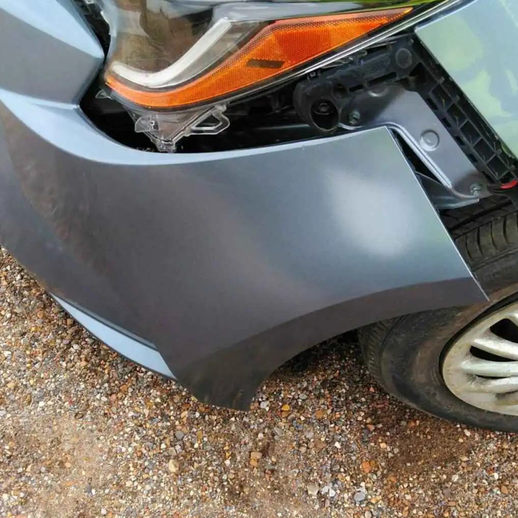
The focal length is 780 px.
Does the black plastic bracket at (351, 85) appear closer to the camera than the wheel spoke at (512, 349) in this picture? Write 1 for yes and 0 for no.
1

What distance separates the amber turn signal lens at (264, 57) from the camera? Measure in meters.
0.746

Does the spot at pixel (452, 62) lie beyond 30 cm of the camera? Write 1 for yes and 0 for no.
1

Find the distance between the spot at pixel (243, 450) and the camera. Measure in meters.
1.139

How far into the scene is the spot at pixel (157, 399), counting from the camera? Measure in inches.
46.5

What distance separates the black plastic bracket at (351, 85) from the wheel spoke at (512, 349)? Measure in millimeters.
411

